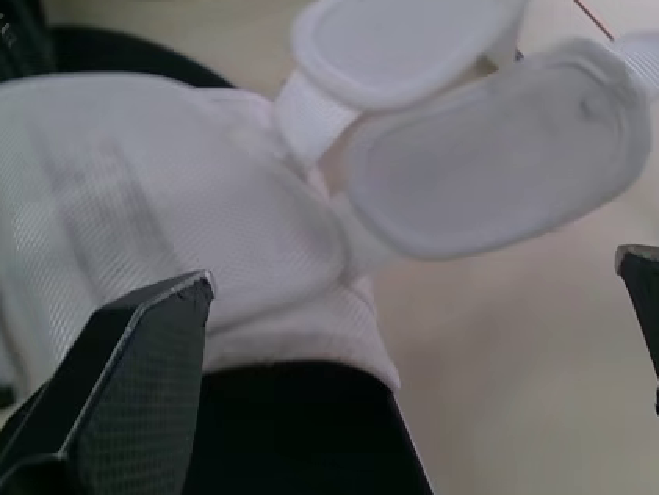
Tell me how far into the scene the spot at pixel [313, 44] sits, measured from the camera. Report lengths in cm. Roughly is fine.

Maybe 16 cm.

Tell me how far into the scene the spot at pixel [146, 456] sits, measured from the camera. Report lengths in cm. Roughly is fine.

Maybe 8 cm.

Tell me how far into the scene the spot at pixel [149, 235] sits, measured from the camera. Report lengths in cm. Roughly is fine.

Maybe 14 cm.

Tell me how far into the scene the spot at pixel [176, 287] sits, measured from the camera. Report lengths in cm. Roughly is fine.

Maybe 10 cm.

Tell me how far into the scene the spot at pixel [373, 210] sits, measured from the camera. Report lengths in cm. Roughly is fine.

Maybe 15 cm.

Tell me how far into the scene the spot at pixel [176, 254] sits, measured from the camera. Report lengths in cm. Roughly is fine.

Maybe 14 cm.

